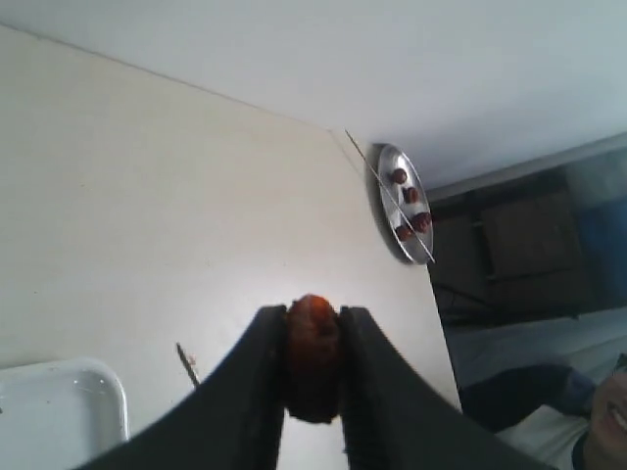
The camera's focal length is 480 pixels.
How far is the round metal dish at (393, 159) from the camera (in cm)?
79.1
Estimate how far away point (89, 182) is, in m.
0.332
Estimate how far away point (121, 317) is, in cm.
32.4
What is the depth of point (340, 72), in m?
0.500
